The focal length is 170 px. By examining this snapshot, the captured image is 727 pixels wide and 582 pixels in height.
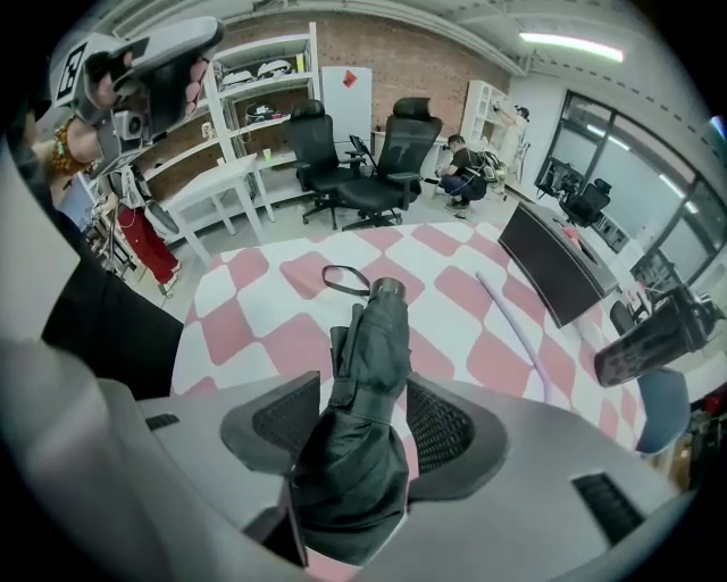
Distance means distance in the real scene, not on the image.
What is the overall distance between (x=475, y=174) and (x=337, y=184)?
153.5 cm

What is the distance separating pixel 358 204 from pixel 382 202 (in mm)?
168

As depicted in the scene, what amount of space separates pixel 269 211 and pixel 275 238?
0.37 metres

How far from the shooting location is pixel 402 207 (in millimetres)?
1165

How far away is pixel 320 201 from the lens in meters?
1.88

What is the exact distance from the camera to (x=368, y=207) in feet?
3.64

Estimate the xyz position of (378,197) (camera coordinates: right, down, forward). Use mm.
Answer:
(114, -653, 1135)

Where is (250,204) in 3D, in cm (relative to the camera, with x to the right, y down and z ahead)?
(-77.5, -58.2, 98.5)

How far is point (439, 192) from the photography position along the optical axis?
2301mm

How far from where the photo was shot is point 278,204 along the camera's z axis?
207.5 centimetres

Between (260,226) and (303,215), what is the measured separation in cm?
68.2

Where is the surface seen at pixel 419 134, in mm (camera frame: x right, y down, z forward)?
(412, -1117, 959)

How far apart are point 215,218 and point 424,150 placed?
2375 millimetres

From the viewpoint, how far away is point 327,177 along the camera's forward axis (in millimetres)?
1429

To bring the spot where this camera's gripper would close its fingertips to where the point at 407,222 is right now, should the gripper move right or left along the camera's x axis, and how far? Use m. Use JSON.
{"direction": "right", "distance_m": 0.495}

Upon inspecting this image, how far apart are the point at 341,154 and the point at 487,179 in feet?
5.66

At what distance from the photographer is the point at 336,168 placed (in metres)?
1.58

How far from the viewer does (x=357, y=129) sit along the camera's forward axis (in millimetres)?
1542

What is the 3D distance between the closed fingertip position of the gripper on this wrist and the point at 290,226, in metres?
1.96

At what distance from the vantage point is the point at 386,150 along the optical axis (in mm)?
1196
